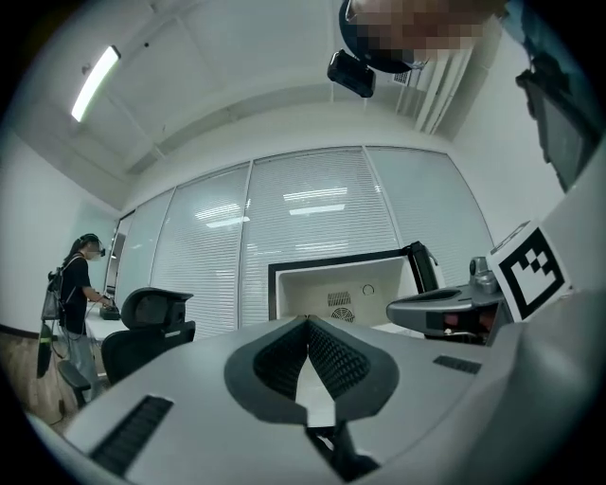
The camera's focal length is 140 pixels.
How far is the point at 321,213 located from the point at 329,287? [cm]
58.2 cm

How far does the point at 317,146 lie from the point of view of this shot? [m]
1.191 m

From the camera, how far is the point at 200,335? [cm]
79.7 cm

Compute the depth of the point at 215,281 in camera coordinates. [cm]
91.1 cm

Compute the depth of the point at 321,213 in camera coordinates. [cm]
98.4 cm

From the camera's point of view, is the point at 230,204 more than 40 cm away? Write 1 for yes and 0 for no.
1

